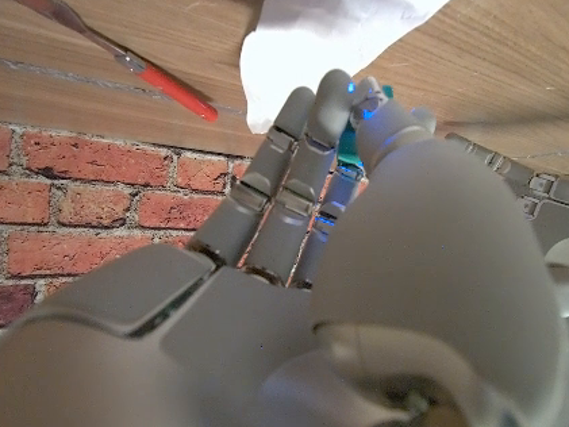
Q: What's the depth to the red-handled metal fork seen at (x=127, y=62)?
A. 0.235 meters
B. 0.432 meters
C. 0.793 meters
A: A
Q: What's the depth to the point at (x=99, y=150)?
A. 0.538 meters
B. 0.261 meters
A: A
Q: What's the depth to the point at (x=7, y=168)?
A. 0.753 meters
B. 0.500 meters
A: B
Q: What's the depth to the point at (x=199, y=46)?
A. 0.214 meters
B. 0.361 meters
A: A
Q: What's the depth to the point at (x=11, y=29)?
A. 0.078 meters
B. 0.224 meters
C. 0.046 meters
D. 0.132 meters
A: B
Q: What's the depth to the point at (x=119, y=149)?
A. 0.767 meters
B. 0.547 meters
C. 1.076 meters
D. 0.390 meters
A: B
